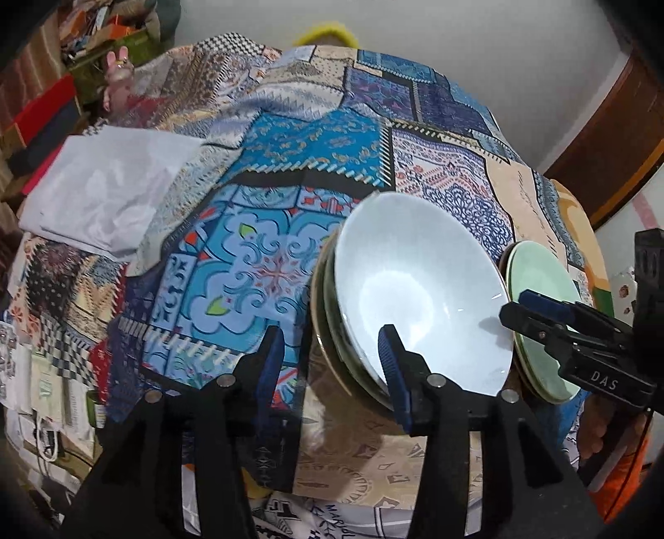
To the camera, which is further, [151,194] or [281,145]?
[151,194]

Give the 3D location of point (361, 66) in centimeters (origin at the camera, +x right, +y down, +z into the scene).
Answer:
(8.3, -58.1, 56.4)

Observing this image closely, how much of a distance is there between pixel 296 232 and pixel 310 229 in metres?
0.012

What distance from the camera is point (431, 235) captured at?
0.176 meters

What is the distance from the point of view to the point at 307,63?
533 millimetres

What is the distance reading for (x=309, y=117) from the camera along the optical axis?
0.447m

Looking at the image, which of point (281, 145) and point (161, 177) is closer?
point (281, 145)

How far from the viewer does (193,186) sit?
0.990ft

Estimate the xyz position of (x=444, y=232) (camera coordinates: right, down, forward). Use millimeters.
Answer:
(83, -26, 176)

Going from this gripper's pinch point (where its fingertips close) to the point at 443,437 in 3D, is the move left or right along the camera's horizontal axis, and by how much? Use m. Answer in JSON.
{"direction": "right", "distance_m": 0.029}

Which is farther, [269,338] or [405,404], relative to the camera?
[269,338]

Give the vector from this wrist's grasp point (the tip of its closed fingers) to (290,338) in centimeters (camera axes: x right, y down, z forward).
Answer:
(-2.9, 1.5, 4.0)

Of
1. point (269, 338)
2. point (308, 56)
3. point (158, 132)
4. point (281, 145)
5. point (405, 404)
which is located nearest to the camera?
point (405, 404)

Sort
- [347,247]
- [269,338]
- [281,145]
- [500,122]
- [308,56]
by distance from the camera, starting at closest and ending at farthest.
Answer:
[269,338] < [347,247] < [281,145] < [308,56] < [500,122]

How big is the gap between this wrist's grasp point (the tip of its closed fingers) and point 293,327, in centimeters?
5.2

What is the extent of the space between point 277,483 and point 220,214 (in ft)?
0.740

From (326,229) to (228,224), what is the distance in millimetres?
88

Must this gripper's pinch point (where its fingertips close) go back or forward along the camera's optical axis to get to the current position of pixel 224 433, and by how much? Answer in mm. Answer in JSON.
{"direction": "back", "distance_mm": 78}

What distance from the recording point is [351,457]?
0.137 metres

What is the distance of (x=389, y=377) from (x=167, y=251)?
20.9cm

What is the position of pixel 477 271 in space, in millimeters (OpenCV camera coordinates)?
(112, 3, 175)

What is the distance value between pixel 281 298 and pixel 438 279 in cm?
11.8

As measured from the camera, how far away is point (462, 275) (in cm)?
17.8

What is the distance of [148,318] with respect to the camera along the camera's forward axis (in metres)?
0.164

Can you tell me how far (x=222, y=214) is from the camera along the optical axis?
0.217 metres

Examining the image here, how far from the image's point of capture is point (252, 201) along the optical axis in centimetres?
23.3

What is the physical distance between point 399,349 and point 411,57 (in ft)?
5.514
